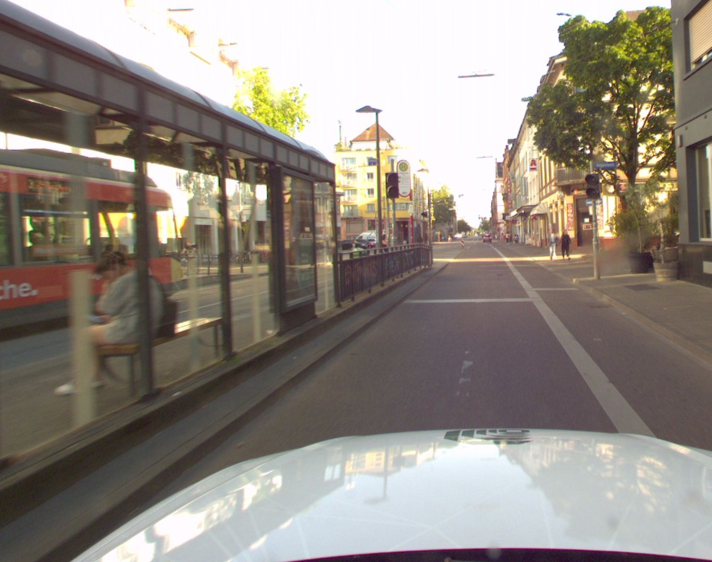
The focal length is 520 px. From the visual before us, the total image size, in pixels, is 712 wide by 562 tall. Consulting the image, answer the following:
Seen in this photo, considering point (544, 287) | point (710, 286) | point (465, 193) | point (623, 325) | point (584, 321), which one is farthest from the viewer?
point (465, 193)

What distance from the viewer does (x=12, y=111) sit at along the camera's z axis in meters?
5.22

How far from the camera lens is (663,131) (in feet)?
62.2

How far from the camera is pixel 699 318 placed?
7.13m

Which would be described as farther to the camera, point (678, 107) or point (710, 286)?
point (678, 107)

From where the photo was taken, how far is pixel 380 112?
13.4 m

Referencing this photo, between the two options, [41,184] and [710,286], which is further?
[41,184]

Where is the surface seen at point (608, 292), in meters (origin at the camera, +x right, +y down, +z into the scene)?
(5.71, 0.31, 10.88)

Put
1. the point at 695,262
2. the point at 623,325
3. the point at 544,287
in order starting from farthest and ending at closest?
the point at 544,287 → the point at 695,262 → the point at 623,325

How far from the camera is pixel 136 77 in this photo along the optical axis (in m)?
4.53

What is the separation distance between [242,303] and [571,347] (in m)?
6.28

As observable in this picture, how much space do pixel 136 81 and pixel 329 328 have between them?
14.8 feet

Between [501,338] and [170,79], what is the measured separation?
16.4ft

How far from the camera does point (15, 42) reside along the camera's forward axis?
3530 mm

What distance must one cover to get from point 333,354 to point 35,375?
2888 mm

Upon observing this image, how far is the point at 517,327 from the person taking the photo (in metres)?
7.97

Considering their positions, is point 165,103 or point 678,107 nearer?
point 165,103

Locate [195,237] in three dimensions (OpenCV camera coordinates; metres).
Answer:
(-1.39, -0.42, 5.34)

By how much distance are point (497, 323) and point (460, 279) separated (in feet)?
28.6

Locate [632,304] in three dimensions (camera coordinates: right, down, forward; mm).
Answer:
(5260, 481, 9094)

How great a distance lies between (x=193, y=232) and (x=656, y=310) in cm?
729

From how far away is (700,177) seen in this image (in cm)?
1116

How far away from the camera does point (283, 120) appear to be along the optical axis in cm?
3991
